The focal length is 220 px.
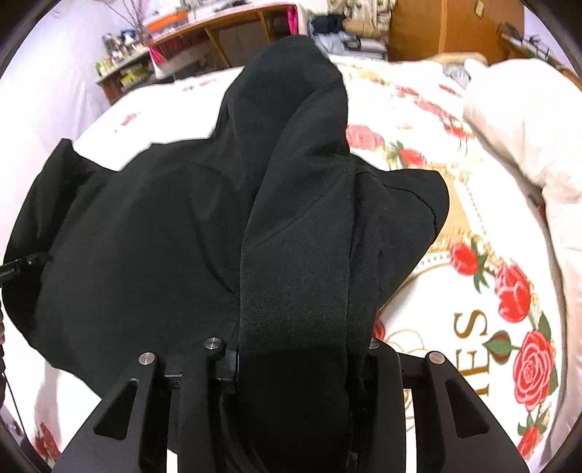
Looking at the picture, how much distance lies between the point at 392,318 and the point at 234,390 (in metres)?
0.180

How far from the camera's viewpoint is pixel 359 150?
32.2 centimetres

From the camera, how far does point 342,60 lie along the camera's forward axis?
67.3 cm

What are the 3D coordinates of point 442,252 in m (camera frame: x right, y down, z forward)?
(0.185, 0.010, 0.225)

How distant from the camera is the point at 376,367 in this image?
6.4 cm

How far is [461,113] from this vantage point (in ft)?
1.356

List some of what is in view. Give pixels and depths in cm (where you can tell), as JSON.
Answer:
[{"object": "black garment", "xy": [146, 237]}, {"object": "bedspread", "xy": [455, 317], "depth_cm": 18.4}]

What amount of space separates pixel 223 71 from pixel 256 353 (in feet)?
3.508

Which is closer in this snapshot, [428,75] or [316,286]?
[316,286]

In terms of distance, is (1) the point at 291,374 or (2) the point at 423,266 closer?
(1) the point at 291,374

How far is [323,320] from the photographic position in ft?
0.244

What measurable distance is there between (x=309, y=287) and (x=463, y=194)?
0.334 m

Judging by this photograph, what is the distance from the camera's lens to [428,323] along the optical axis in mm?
187

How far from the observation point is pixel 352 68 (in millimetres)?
598

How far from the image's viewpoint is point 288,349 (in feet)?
0.233

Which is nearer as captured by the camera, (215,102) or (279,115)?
(279,115)

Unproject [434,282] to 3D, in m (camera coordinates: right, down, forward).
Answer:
(0.161, 0.042, 0.208)

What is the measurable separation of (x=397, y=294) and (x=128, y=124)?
92.0 cm
